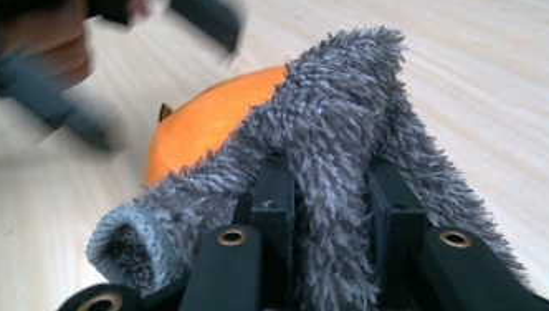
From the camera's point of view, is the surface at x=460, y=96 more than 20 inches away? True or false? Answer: False
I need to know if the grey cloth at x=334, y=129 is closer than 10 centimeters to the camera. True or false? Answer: True
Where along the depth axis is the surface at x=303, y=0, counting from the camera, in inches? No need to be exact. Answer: About 17 inches
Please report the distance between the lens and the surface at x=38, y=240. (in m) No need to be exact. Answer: About 0.24 meters
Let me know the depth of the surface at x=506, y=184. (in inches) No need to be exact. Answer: About 8 inches
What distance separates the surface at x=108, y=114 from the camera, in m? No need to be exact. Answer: About 0.32 meters
